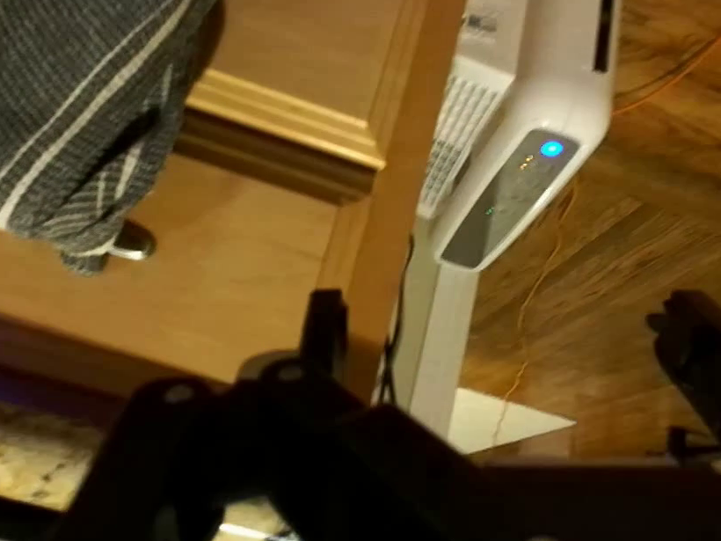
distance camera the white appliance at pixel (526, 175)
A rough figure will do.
76 cm

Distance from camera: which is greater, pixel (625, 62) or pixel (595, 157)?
pixel (595, 157)

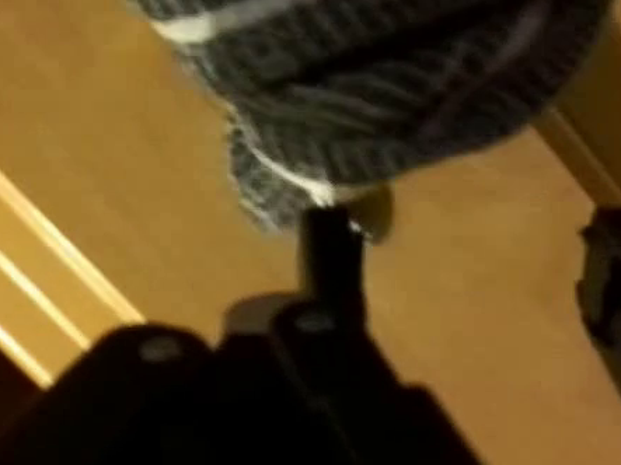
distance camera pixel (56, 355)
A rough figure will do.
19 cm

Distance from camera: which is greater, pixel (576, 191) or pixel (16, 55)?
pixel (576, 191)

